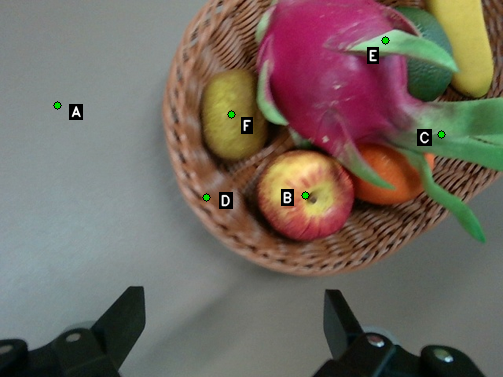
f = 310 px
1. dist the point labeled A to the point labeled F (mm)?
164
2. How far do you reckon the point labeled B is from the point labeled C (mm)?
95
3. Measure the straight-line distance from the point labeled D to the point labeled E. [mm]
151
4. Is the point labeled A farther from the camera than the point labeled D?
yep
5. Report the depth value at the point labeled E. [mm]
180
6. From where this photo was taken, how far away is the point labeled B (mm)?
222
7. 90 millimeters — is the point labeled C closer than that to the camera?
nope
